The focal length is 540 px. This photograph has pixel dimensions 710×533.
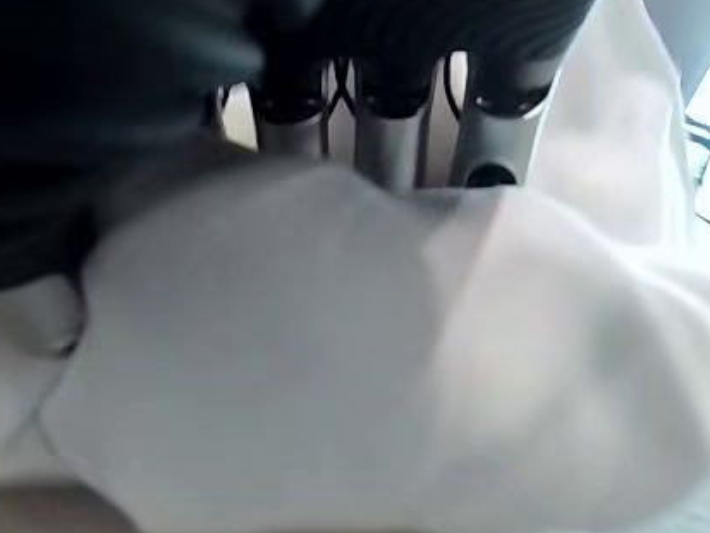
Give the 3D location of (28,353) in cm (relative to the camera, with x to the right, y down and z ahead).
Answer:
(-5.9, 1.6, 9.8)

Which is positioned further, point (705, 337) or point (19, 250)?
point (705, 337)

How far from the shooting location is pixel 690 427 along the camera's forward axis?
9.7cm

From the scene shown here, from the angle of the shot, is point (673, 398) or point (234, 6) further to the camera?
point (673, 398)

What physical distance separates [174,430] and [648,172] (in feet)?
0.460

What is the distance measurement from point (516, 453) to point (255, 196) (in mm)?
65

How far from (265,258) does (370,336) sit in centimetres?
2.2

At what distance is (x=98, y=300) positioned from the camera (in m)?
0.096

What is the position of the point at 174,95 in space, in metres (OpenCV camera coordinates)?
(-0.019, -0.018, 0.062)

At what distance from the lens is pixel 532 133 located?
0.314ft

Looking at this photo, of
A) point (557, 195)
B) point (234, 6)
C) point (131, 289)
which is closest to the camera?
point (234, 6)

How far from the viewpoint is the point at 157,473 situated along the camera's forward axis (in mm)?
94

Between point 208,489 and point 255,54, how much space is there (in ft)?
0.231

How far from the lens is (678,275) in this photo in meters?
0.109

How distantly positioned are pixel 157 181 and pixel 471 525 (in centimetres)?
8.6

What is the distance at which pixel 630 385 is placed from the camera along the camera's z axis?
9.9 centimetres

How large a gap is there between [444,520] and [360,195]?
6.3 cm

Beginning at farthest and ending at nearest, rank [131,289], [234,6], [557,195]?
[557,195] → [131,289] → [234,6]

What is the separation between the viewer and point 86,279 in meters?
0.096

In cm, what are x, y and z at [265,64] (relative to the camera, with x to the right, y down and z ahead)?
(-1.4, -3.2, 9.5)

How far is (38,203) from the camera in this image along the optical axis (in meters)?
0.065

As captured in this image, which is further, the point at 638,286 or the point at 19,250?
the point at 638,286

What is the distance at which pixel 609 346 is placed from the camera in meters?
0.098
